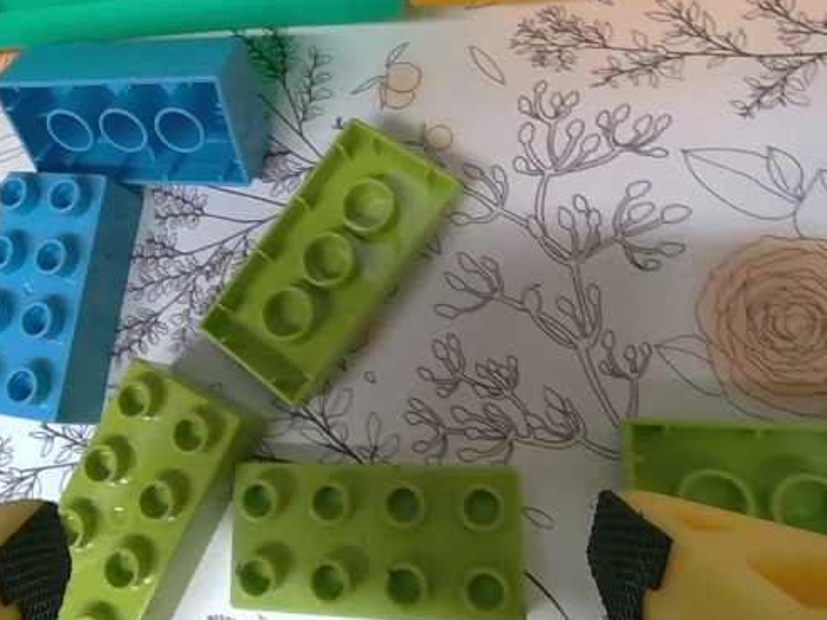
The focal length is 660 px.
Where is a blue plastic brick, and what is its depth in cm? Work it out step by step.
Location: (44, 311)
Edge pixels: (22, 416), (69, 176)
Size in the image = √((69 − 22)² + (416 − 176)²) = 245 px
Physical size ≈ 6.1 cm
Depth = focal length × physical size / size in the image = 660 × 6.1 / 245 = 16.4 cm
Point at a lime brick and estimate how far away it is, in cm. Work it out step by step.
Location: (358, 541)
Edge pixels: (234, 543), (522, 548)
Size in the image = √((522 − 234)² + (548 − 543)²) = 288 px
Physical size ≈ 6.2 cm
Depth = focal length × physical size / size in the image = 660 × 6.2 / 288 = 14.2 cm
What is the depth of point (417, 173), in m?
0.15
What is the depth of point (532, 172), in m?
0.16
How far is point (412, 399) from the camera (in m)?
0.15
